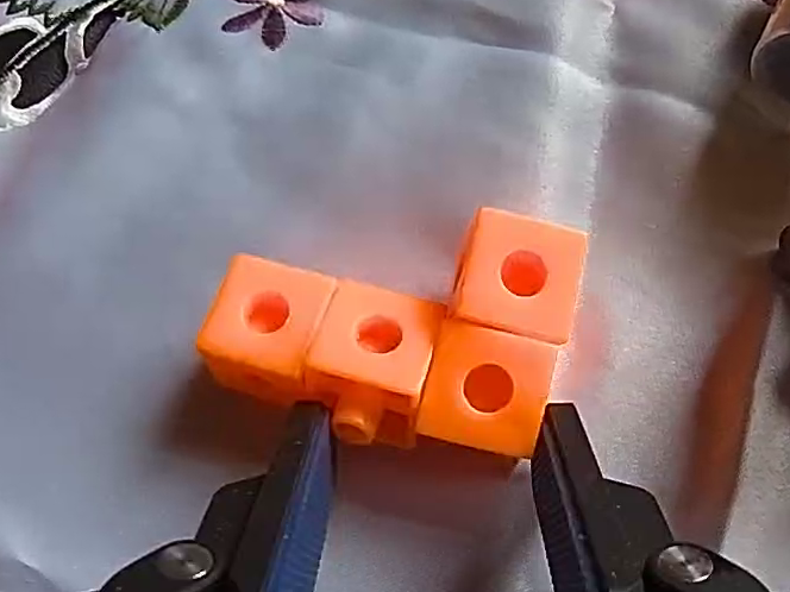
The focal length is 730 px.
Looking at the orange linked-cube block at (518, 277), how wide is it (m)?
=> roughly 0.020 metres
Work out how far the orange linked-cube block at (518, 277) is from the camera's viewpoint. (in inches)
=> About 4.7 inches.
